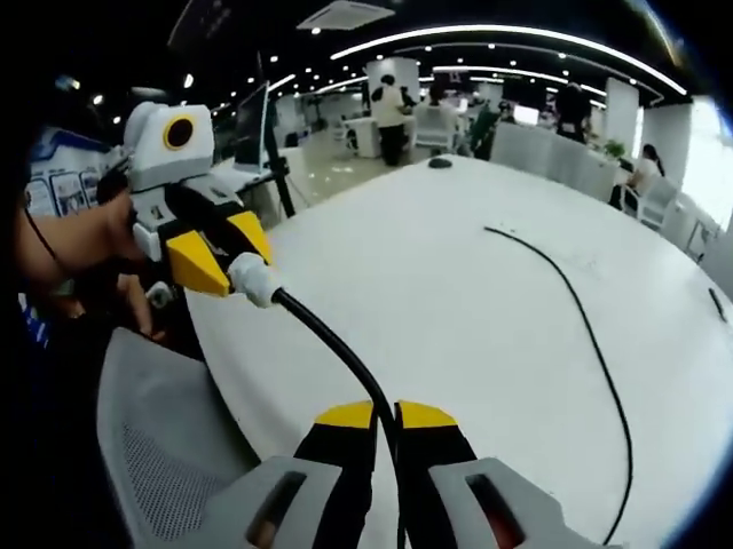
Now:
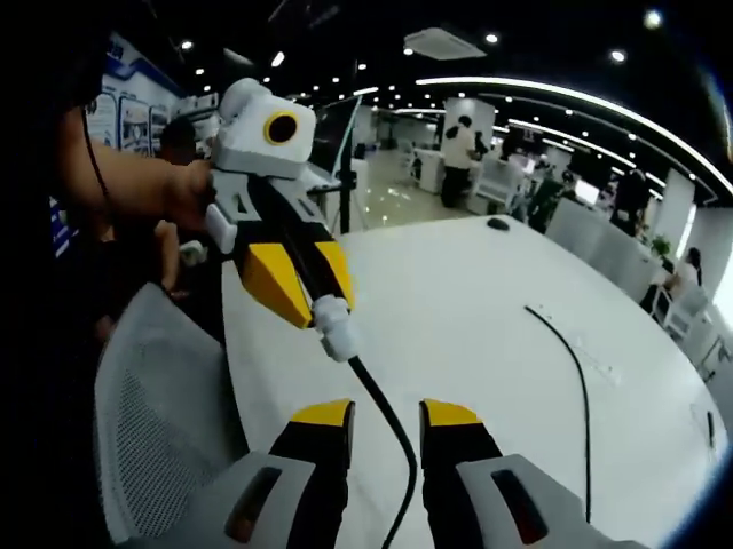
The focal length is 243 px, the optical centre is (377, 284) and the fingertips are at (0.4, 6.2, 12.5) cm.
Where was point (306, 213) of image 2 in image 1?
[218, 197]
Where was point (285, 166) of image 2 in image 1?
[192, 165]
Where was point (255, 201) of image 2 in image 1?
[171, 205]
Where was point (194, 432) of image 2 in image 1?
[199, 455]
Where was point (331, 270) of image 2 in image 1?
[244, 235]
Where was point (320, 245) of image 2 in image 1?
[232, 218]
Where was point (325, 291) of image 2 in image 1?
[238, 252]
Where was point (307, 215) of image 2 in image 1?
[219, 198]
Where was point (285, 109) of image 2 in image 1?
[178, 114]
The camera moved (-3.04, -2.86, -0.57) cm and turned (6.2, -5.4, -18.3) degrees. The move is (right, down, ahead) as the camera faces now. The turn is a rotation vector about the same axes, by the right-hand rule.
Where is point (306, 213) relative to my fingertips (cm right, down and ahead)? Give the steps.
In image 1: (218, 197)
Lens distortion: too large to triangulate
Depth by eye ≈ 16.0 cm
Right of the camera ≈ -5.0 cm
Down from the camera ≈ -5.0 cm
Offset = (right, down, depth) − fingertips = (-5.0, -5.0, 16.0) − (0.4, 6.2, 12.5) = (-5.4, -11.2, 3.5) cm
Is that point where the fingertips would close? no
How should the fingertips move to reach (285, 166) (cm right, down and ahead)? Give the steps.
In image 1: (192, 165)
Lens distortion: too large to triangulate
Depth by eye ≈ 16.4 cm
Right of the camera ≈ -7.2 cm
Down from the camera ≈ -9.3 cm
Offset = (right, down, depth) − fingertips = (-7.2, -9.3, 16.4) − (0.4, 6.2, 12.5) = (-7.6, -15.5, 3.9) cm
Is that point where the fingertips would close? no
